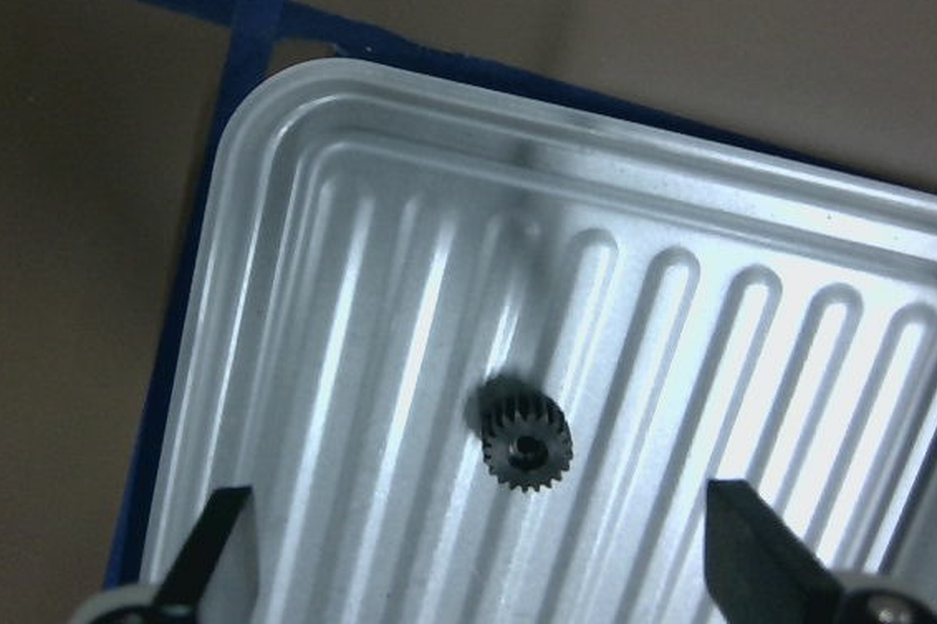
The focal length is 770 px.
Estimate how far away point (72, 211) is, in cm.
18.7
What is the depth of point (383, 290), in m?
0.186
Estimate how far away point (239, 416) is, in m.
0.193
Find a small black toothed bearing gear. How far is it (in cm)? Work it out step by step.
Location: (527, 446)
Opposite edges: (511, 396), (540, 486)
Apparent size = √((540 − 511)² + (486 − 396)²) = 95 px
Actual size ≈ 2.2 cm
Depth = focal length × actual size / apparent size = 770 × 2.2 / 95 = 17.8 cm
